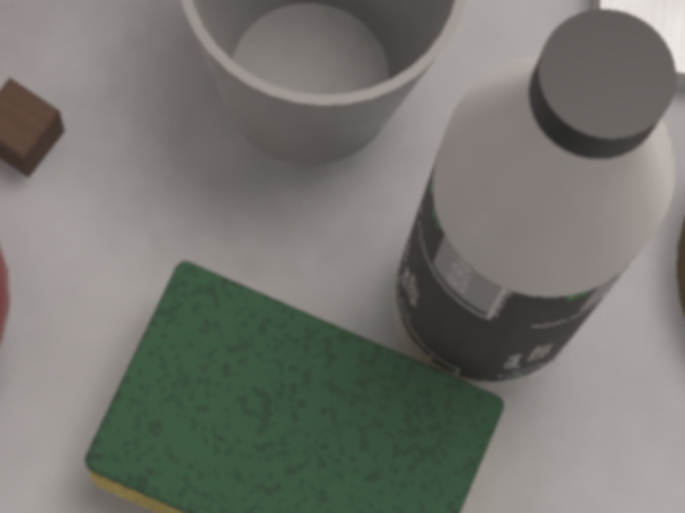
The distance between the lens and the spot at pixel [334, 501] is 19.7 inches.
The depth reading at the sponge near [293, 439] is 19.9 inches.
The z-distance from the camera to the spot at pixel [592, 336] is 21.9 inches.
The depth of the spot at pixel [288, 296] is 21.8 inches.
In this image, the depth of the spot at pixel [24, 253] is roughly 21.7 inches.
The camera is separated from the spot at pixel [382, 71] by 22.6 inches.
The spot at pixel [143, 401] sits 19.9 inches from the camera.
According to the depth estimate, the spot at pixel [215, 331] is 20.2 inches from the camera.
